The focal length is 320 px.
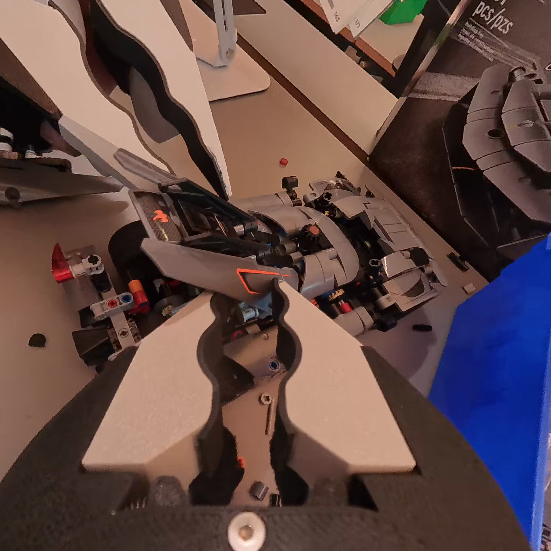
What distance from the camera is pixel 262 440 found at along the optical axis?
190 mm

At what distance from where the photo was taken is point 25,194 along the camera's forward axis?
21.9 cm

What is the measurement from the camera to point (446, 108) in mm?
330

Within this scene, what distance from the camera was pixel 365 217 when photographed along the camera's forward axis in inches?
10.07

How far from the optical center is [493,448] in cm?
15.3

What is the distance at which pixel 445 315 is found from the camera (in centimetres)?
30.5

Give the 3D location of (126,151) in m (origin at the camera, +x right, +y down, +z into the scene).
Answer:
(-0.064, -0.050, 0.137)

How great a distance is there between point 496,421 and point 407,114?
303 millimetres

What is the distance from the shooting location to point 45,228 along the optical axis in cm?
22.3

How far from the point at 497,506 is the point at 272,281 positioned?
0.10 metres

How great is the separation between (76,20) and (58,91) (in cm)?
5.0

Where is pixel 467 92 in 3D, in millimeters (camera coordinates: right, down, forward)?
(164, -154, 315)

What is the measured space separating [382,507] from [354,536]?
0.01 metres

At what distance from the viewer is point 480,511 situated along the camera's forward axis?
54 millimetres

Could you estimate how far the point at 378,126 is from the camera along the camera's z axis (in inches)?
18.08

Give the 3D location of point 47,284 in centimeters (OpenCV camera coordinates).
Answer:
(-15.3, 0.8, 20.0)
